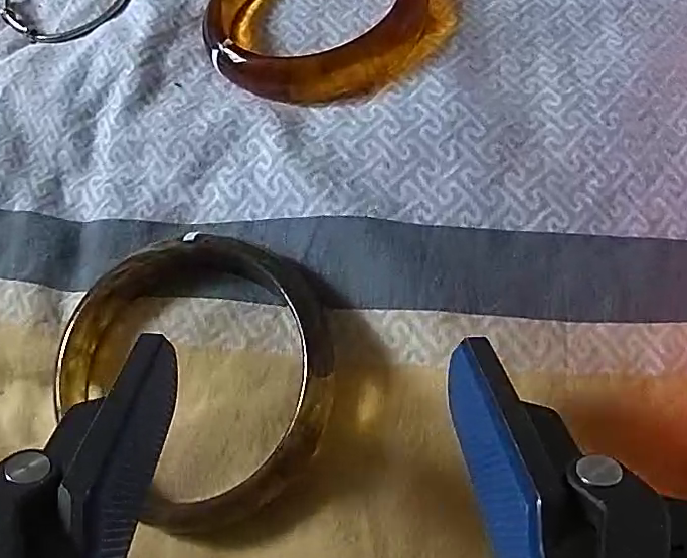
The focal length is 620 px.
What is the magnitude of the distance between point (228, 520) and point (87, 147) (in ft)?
0.416

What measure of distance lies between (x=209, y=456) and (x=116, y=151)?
0.101 metres

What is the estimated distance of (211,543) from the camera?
0.448ft

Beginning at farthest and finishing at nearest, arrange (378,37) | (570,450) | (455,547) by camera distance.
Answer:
(378,37) > (455,547) > (570,450)

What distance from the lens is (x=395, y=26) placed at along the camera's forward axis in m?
0.176

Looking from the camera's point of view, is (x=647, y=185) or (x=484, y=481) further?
(x=647, y=185)

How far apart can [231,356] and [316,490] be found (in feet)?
0.132

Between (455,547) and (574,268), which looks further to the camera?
(574,268)

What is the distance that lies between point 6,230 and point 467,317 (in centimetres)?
14.4

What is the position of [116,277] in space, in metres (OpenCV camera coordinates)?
(-0.062, 0.001, 0.162)

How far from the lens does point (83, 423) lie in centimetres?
9.0

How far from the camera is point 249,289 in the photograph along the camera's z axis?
0.162 metres

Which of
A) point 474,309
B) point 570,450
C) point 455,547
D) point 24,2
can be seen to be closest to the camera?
point 570,450

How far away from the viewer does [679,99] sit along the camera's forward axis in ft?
0.539

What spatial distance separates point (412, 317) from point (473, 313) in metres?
0.015

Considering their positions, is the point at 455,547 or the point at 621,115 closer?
the point at 455,547

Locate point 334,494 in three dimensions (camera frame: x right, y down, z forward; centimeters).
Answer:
(-0.2, 5.0, 13.8)

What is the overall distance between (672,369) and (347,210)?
0.095m

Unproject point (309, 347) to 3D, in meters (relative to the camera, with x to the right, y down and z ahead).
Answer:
(-0.008, 0.016, 0.146)

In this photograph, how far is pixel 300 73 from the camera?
0.178 m

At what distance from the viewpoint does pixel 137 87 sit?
0.636 ft

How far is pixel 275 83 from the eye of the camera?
0.597 ft

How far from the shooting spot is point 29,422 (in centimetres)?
15.5
